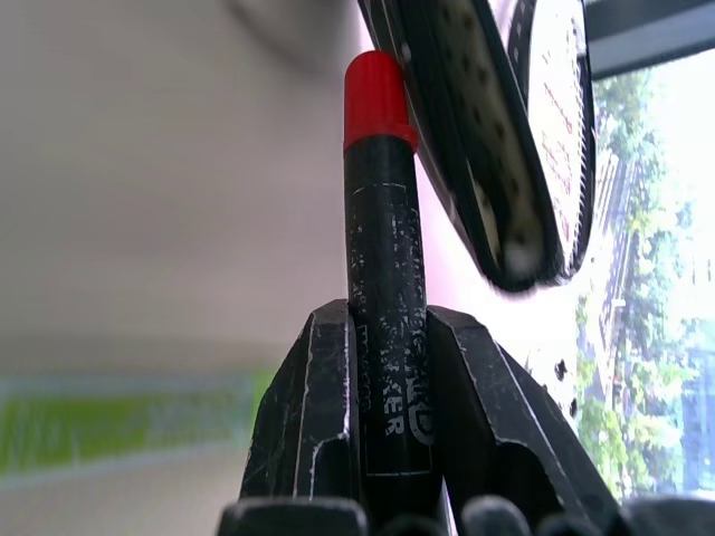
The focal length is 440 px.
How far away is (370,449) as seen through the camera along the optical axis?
0.073 meters

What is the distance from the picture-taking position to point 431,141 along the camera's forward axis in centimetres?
10.8

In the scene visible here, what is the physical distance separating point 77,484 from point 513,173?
138mm

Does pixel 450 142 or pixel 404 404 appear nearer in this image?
pixel 404 404

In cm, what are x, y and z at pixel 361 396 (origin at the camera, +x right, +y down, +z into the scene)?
(0.1, 2.3, 7.8)

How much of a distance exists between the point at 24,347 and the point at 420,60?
0.401ft

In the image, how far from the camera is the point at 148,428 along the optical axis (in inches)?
5.15

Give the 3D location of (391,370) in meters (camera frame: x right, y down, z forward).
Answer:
(0.007, 0.018, 0.079)

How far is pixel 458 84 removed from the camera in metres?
0.107

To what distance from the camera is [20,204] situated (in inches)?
4.45

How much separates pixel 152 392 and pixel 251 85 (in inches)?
4.60

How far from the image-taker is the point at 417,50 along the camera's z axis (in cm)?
10.5

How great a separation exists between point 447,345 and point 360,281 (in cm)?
2.4

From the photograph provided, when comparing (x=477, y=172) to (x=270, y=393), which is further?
(x=477, y=172)

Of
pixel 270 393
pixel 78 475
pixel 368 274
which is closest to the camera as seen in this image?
pixel 270 393

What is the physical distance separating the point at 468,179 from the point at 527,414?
6.4 centimetres

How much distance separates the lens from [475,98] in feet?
0.344

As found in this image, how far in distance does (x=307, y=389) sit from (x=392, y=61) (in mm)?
84

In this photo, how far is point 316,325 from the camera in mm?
80

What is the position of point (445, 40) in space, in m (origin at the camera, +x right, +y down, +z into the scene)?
(0.022, -0.054, 0.105)

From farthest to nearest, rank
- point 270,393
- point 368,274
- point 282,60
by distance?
1. point 282,60
2. point 368,274
3. point 270,393

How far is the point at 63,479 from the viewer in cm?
11.4

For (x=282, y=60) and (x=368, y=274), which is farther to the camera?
(x=282, y=60)
